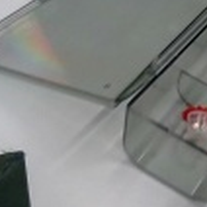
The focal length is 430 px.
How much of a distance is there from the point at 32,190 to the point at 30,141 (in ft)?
0.103

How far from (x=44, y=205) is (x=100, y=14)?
15.6 cm

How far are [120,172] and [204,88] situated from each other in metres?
0.075

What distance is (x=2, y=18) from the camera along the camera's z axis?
0.319 metres

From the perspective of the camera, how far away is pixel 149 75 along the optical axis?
234 mm

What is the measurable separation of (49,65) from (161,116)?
77mm

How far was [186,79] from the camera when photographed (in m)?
0.266

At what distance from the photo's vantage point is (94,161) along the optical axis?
24.8 centimetres

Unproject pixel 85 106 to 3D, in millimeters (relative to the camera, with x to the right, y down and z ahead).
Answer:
(-10, 2, 273)

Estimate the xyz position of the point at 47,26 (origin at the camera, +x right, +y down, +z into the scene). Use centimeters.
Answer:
(-3.6, -5.2, 31.3)

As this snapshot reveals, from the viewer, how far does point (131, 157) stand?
24.5 centimetres

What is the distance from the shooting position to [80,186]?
237 millimetres

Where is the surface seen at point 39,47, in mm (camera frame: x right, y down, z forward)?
(-39, -36, 296)

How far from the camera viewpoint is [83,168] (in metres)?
0.244

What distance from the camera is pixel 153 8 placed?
13.08 inches

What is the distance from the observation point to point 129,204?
23.1 cm

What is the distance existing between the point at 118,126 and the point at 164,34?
0.289 ft
